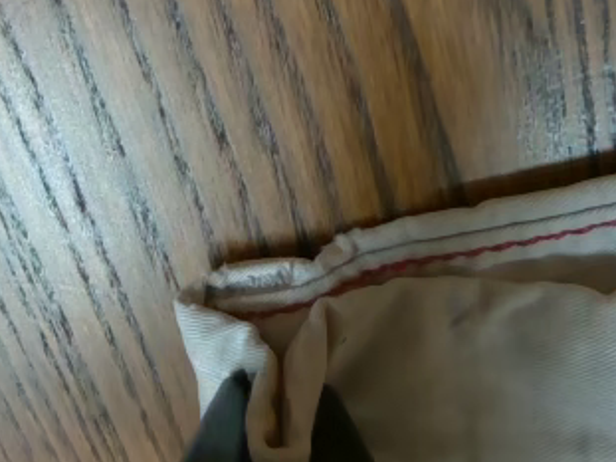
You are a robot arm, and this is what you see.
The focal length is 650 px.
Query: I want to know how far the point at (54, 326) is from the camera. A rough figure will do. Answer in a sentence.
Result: From the lens, the point at (54, 326) is about 4 in away.
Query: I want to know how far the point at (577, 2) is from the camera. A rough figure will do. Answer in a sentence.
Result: From the lens, the point at (577, 2) is about 3 in away.
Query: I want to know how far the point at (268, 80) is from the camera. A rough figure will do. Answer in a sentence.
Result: From the lens, the point at (268, 80) is about 3 in away.
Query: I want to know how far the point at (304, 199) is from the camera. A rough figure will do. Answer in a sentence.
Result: From the lens, the point at (304, 199) is about 4 in away.
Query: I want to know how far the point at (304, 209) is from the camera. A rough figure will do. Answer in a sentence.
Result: From the lens, the point at (304, 209) is about 4 in away.
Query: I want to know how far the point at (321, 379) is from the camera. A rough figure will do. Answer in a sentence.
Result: From the lens, the point at (321, 379) is about 4 in away.
